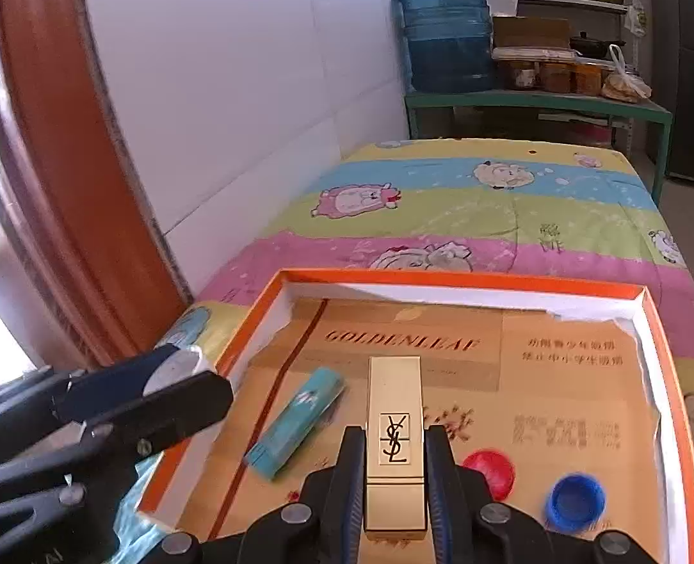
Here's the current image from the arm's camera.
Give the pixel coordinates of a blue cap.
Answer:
(x=578, y=499)
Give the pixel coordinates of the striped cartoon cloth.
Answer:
(x=465, y=203)
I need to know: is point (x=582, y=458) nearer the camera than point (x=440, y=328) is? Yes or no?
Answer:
Yes.
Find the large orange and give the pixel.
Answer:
No large orange in this image.
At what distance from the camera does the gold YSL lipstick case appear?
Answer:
~10.7 cm.
